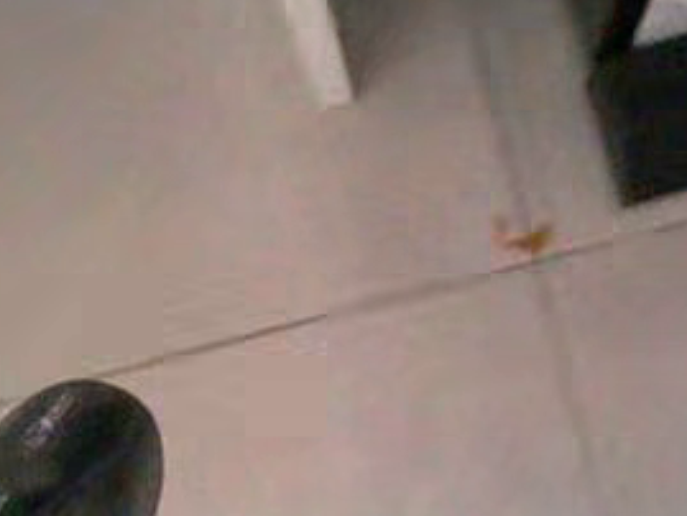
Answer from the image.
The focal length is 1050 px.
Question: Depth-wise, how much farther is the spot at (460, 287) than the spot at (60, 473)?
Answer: 45 cm

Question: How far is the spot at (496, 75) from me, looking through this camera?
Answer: 55 cm

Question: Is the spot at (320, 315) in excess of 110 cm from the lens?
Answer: no

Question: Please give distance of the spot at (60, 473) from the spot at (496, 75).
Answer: 49 cm

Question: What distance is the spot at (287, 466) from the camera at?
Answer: 52 cm

